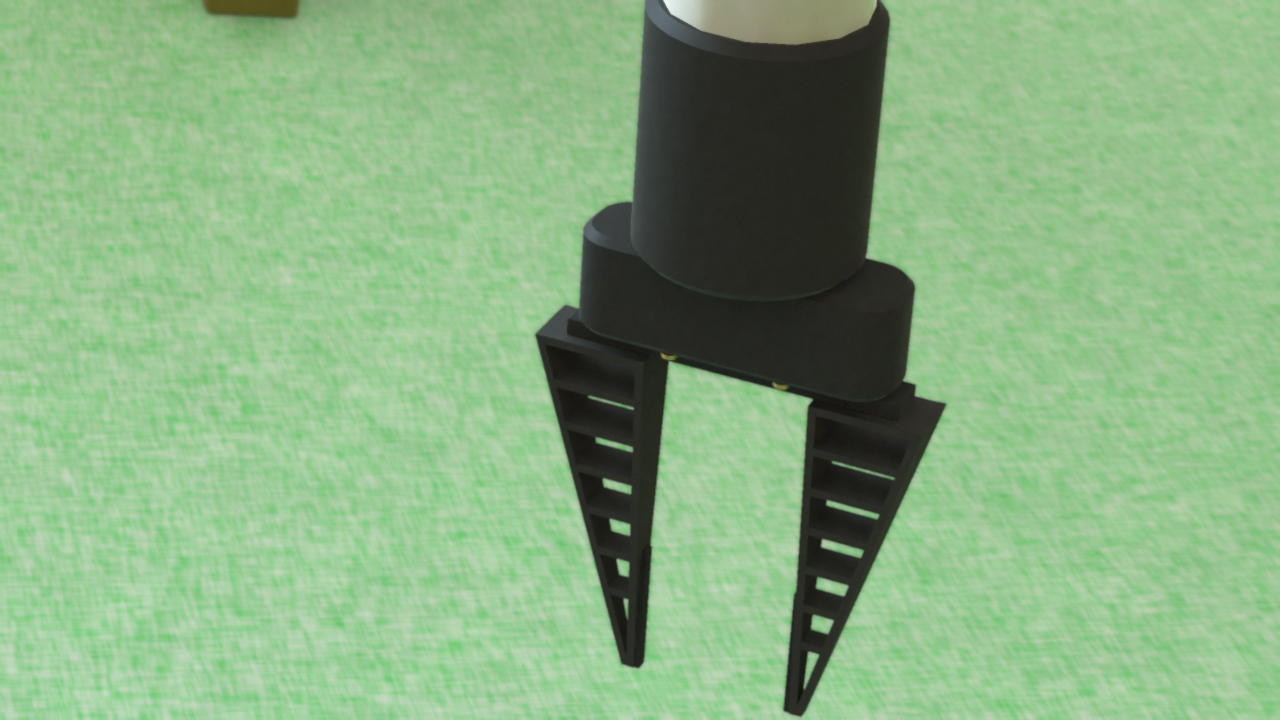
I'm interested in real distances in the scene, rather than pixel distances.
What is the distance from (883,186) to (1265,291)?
390 millimetres

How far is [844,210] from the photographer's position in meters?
0.944

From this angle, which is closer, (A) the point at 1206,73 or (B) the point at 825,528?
(B) the point at 825,528

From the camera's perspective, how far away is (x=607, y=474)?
102.0 cm

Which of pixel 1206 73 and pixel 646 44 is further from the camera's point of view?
pixel 1206 73

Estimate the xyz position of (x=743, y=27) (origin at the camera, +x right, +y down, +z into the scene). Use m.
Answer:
(0.027, -0.086, 0.913)

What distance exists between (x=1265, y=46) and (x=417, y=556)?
1712 millimetres

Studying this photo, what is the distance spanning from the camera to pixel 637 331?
0.985m

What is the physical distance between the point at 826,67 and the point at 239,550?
179.1 centimetres

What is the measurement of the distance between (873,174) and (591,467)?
0.429ft

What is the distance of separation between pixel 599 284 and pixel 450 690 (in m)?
1.571

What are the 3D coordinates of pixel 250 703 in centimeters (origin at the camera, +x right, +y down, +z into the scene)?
(-27.4, 24.1, 247.1)

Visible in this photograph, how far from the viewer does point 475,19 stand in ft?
12.252

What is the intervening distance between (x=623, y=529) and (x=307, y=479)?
0.253m

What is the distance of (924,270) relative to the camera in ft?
10.931

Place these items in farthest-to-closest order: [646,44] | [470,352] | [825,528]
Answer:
[470,352] > [825,528] > [646,44]

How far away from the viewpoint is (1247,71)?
13.039ft

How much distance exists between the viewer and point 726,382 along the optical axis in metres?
3.049

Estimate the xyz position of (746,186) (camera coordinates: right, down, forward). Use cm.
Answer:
(2.8, -4.6, 93.0)

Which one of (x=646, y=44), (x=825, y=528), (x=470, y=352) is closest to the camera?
(x=646, y=44)

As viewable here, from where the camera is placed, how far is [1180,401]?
10.372 feet

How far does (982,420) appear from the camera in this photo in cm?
306.2

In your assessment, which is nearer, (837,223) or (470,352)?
(837,223)
